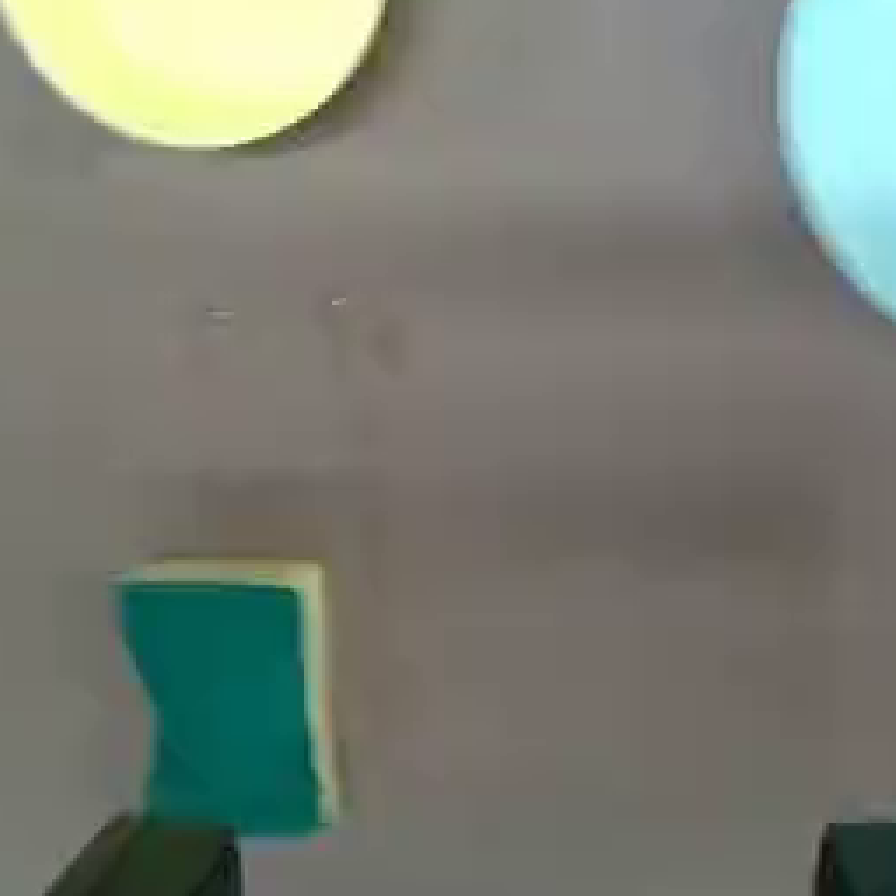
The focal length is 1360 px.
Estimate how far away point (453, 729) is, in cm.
51.7
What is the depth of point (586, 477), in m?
0.48
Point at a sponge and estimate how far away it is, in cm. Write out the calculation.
Pixel: (229, 631)
Opposite edges: (157, 704), (328, 691)
Span in pixels = √((328 - 157)² + (704 - 691)²) = 171 px
True span ≈ 6.2 cm
Depth = focal length · true span / span in pixels = 1360 · 6.2 / 171 = 49.3 cm
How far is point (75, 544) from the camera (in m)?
0.50
